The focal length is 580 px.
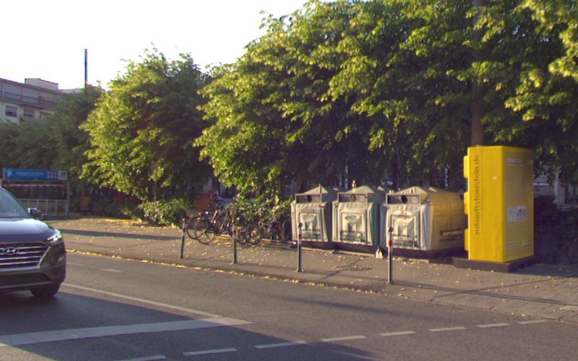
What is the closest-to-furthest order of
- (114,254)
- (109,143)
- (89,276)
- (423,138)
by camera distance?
(89,276), (423,138), (114,254), (109,143)

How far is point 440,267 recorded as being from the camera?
12.4 m

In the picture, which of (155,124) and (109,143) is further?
(109,143)

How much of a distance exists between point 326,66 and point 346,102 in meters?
1.08

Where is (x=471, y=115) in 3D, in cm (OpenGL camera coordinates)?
(440, 150, -1349)

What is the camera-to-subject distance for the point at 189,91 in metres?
26.5

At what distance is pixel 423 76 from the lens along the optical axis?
13.0 metres

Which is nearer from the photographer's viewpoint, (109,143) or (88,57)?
(109,143)

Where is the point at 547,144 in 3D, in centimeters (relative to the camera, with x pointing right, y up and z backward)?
(524, 71, -1126)

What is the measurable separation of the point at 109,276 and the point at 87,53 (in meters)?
31.4

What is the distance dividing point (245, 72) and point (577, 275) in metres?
11.7

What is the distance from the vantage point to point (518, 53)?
1178cm

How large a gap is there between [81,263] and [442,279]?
832 centimetres

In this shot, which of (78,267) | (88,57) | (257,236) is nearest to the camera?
(78,267)

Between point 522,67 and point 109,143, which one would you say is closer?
point 522,67

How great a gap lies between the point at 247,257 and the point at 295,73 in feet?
17.8

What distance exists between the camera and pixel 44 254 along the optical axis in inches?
342

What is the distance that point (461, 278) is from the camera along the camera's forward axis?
1079 cm

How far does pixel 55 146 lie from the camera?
4569 centimetres

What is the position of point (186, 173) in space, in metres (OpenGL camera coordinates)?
(-4.32, 0.28, -25.26)

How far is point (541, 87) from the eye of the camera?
10.5m

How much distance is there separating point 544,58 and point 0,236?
1015cm

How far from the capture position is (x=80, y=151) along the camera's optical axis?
34.9 m
